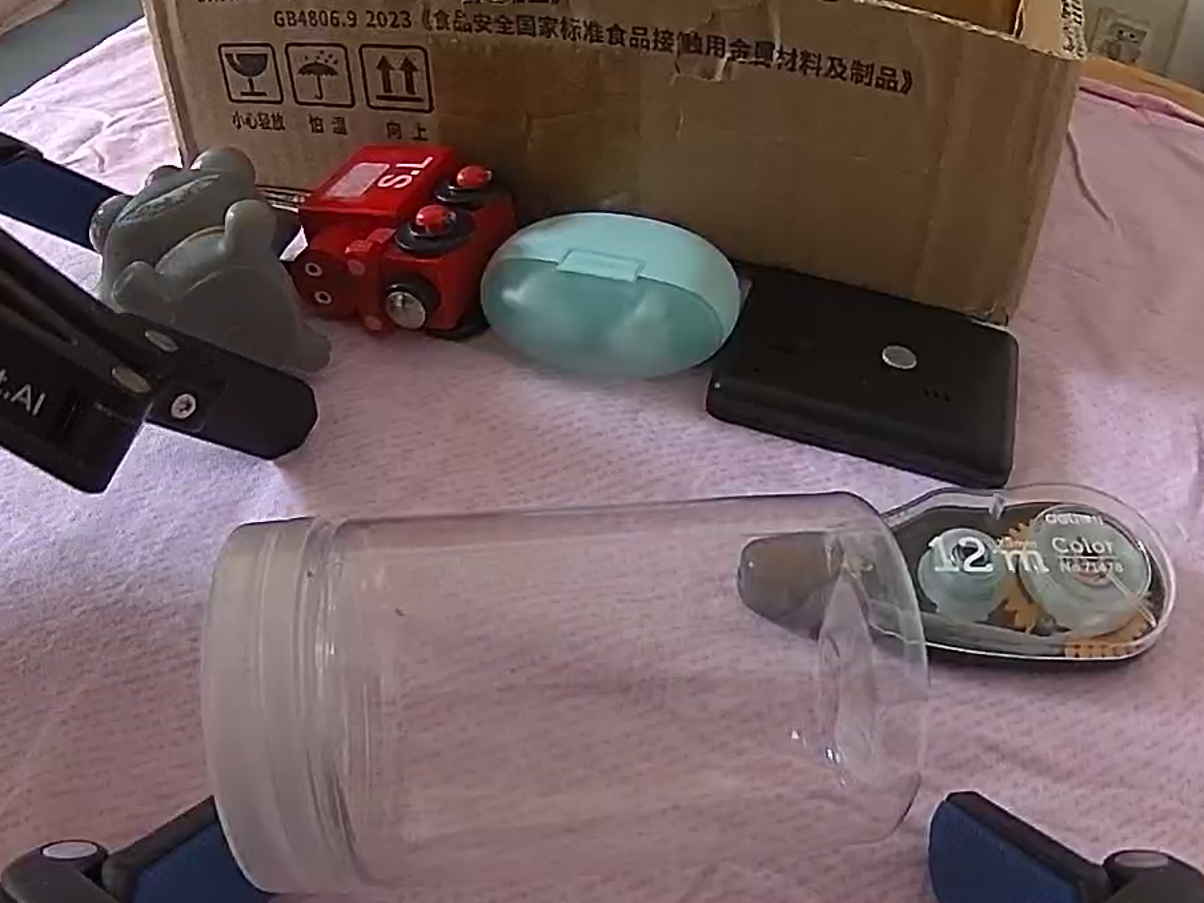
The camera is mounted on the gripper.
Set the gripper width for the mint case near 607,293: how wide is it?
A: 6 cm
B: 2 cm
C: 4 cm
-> A
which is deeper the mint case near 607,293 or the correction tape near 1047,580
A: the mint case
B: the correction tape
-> A
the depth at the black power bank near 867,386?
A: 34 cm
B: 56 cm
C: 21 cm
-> C
